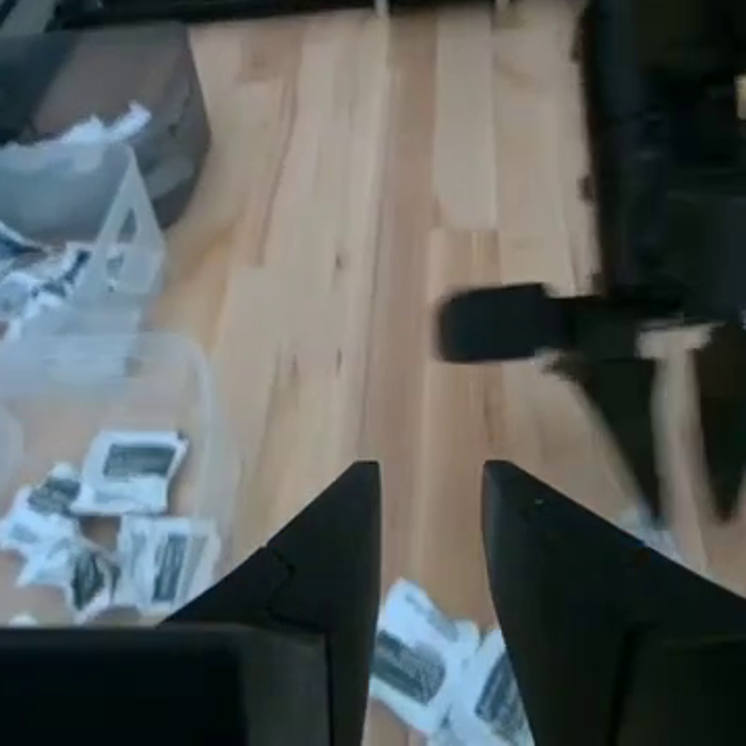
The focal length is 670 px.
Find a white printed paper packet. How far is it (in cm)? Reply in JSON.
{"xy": [425, 643], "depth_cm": 29.5}
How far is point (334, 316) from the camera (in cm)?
41.4
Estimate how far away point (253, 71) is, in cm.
58.4
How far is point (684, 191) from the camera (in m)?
0.22
